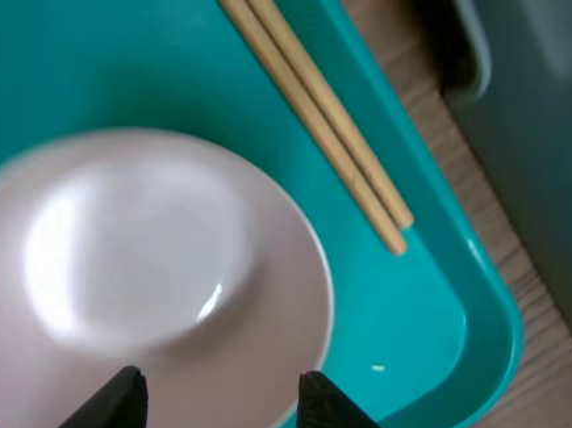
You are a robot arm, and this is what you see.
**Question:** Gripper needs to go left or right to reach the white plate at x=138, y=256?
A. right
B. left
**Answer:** B.

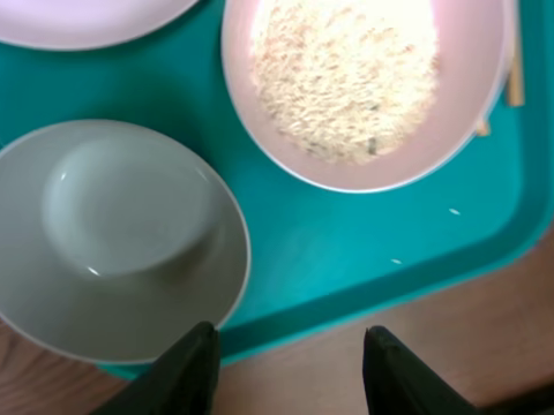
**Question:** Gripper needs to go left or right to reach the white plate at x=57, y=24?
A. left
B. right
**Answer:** A.

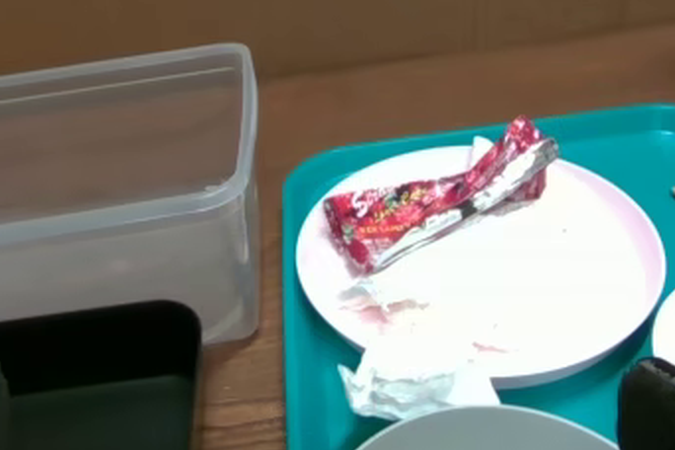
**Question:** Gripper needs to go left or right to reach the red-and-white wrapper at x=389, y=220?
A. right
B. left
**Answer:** A.

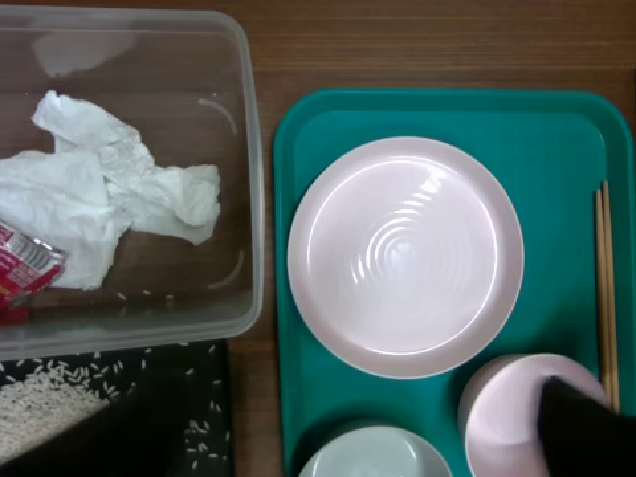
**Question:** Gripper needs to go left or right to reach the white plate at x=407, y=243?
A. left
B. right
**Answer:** B.

